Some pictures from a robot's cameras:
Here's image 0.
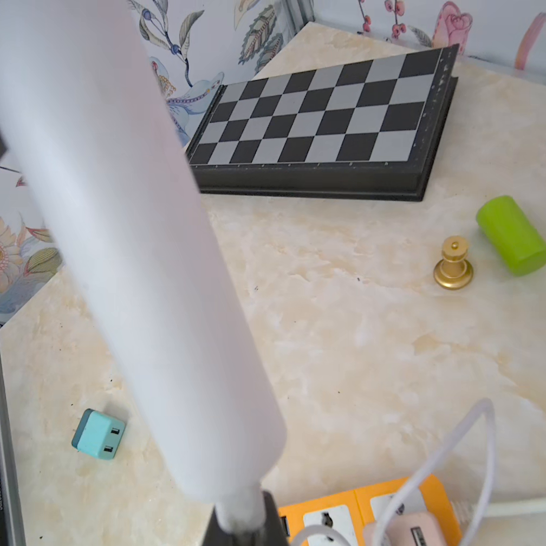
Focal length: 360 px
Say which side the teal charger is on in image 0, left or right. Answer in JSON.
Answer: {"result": "left"}
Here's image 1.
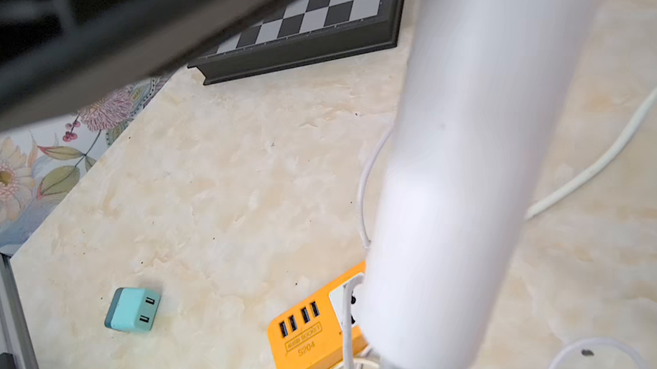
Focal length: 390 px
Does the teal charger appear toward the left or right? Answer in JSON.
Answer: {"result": "left"}
